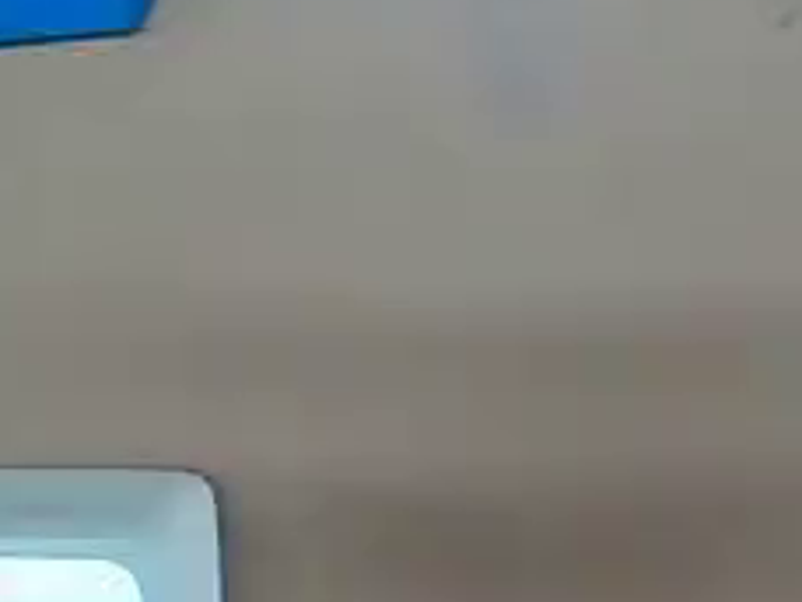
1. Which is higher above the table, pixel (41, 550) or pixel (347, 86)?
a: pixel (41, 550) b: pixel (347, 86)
a
